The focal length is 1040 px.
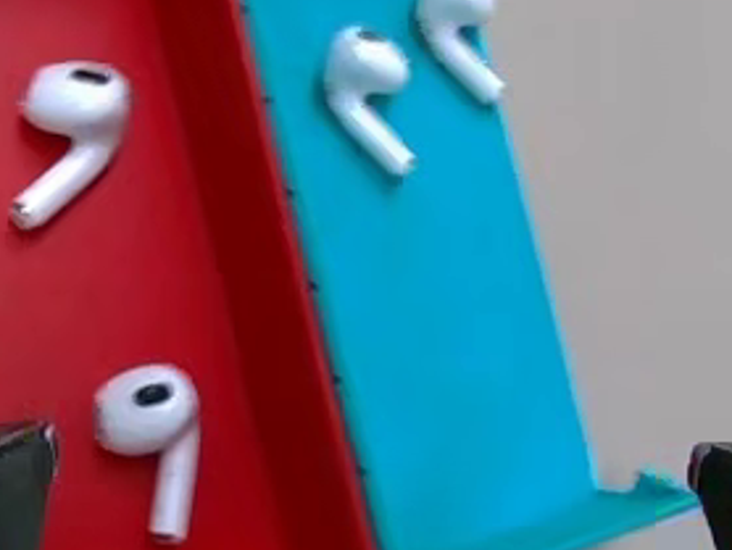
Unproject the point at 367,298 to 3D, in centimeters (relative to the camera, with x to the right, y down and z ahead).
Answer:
(0.0, 0.5, 21.0)

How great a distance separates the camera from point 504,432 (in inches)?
8.58

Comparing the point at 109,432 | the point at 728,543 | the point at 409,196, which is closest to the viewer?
the point at 728,543

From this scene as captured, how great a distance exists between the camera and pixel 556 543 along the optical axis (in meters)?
0.19

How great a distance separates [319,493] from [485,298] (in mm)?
67

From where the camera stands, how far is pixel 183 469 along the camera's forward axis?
0.18m

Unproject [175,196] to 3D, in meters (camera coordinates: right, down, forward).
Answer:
(-0.036, -0.014, 0.196)

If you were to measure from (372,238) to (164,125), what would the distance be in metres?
0.05

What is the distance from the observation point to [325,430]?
0.569 feet

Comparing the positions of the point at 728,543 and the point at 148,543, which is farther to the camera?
the point at 148,543

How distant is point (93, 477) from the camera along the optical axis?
175mm

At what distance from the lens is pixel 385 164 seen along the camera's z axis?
217 mm

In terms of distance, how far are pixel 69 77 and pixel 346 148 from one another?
2.33 inches

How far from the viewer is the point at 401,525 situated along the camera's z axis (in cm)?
20.0

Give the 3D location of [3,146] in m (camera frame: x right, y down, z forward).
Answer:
(-0.064, -0.022, 0.183)

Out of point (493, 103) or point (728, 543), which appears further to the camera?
point (493, 103)

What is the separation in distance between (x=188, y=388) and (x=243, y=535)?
0.03 meters

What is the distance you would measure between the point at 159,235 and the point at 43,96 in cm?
3.2

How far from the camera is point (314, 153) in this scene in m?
0.21

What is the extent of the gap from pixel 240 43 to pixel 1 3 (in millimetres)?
46

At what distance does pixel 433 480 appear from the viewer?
0.678 ft

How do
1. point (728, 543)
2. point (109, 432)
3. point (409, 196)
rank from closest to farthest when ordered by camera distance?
1. point (728, 543)
2. point (109, 432)
3. point (409, 196)
